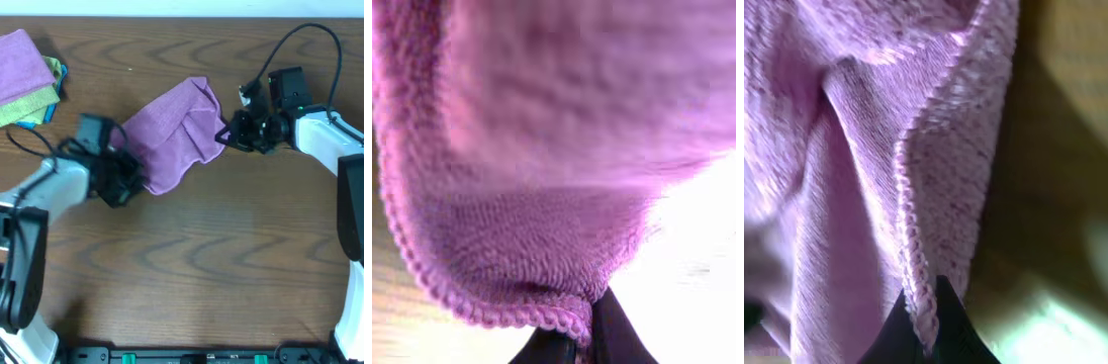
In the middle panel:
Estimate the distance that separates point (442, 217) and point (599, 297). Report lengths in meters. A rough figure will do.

Approximately 0.04 m.

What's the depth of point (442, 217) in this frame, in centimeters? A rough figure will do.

I'd say 8 cm.

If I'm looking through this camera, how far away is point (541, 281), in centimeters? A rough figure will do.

Estimated at 9 cm.

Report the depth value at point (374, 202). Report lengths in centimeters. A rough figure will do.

Roughly 7 cm from the viewpoint.

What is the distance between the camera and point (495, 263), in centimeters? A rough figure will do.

Point (495, 263) sits about 8 cm away.

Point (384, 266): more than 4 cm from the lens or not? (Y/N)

Y

